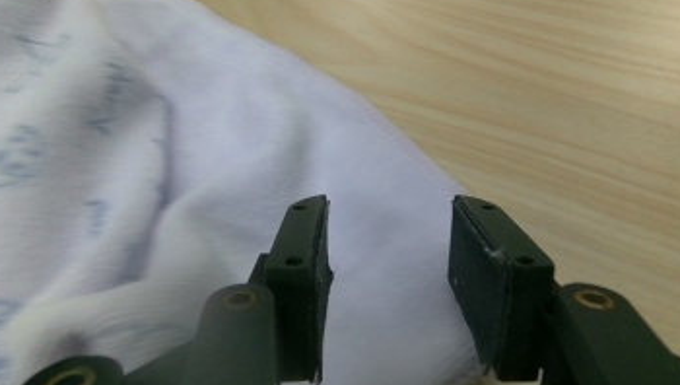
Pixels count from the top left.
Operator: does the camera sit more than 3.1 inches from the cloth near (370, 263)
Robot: yes
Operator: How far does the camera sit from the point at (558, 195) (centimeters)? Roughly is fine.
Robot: about 13 centimeters
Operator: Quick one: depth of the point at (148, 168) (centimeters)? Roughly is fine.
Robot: about 16 centimeters
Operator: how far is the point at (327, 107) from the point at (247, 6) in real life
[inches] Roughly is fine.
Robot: about 3 inches
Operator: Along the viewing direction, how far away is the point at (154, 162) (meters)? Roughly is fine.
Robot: about 0.16 meters
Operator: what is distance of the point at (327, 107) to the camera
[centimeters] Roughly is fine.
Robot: about 16 centimeters
